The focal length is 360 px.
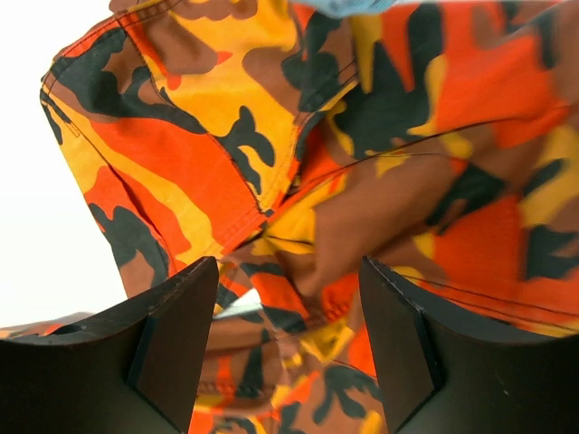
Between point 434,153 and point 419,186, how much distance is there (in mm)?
22

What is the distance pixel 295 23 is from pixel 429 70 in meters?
0.085

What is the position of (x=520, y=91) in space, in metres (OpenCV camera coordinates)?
(0.129, -0.068, 0.194)

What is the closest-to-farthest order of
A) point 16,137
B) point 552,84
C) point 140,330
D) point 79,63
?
point 140,330 < point 552,84 < point 79,63 < point 16,137

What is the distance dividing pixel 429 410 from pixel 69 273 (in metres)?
0.377

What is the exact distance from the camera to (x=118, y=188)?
30.2 cm

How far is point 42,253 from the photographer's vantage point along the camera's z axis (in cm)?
36.5

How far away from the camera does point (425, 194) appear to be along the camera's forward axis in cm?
21.6

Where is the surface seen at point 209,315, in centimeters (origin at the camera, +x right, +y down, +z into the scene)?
(-3.0, 3.9, 13.9)

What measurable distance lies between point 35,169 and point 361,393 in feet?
1.201

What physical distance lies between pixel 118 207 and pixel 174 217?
0.175 feet

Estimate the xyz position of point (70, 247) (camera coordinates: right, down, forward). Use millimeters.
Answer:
(-215, 32, 351)

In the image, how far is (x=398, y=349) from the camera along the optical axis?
0.096 metres

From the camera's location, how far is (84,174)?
307mm

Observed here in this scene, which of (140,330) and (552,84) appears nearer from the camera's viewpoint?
(140,330)

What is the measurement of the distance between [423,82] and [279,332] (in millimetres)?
194

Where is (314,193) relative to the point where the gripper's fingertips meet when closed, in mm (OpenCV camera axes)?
(19, -35, 90)

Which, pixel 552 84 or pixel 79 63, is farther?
pixel 79 63

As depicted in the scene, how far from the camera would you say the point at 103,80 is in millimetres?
267

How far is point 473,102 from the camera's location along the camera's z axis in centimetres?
19.8

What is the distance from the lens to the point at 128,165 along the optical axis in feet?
0.956

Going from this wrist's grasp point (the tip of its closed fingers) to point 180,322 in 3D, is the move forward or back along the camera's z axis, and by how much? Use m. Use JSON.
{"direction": "back", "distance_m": 0.047}

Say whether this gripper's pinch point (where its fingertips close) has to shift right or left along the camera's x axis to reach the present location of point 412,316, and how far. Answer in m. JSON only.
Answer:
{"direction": "right", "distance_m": 0.030}

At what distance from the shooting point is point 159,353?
87mm

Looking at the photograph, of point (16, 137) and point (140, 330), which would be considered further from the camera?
point (16, 137)

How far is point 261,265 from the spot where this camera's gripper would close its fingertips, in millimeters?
109

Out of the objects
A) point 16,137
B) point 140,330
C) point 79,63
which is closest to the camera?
point 140,330
